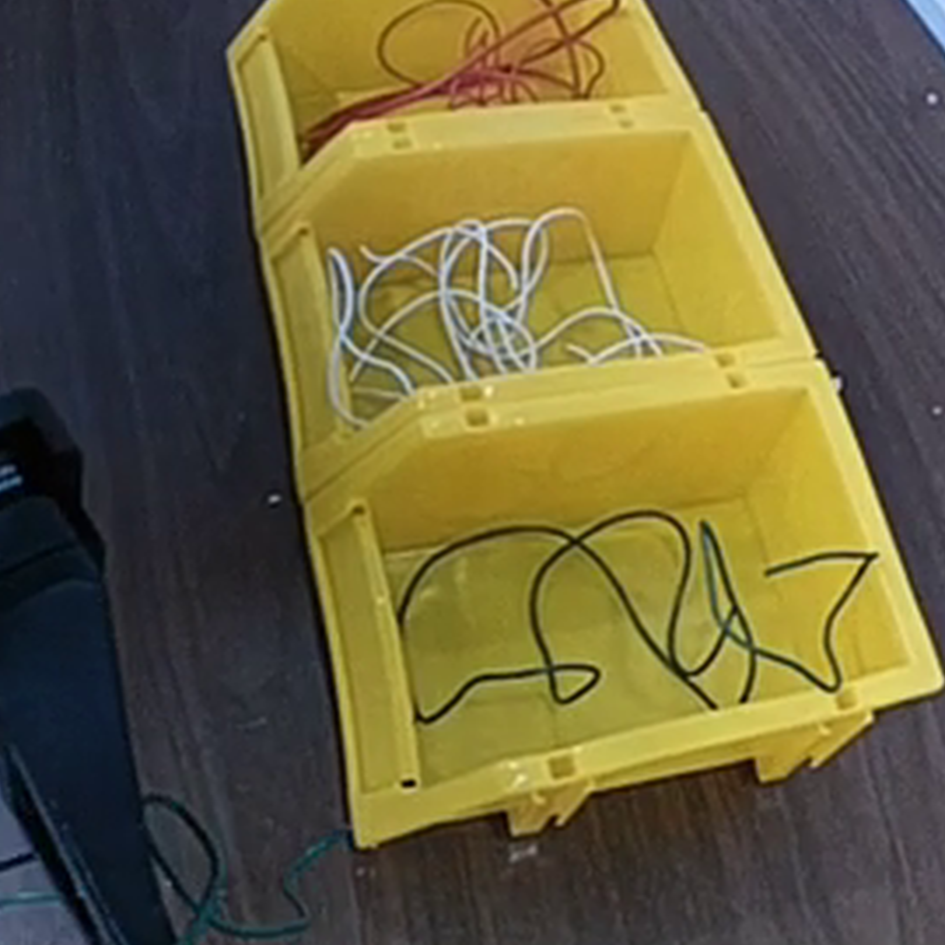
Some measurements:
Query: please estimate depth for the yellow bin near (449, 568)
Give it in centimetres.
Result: 42.2 cm.
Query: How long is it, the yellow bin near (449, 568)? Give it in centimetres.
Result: 18.0 cm.
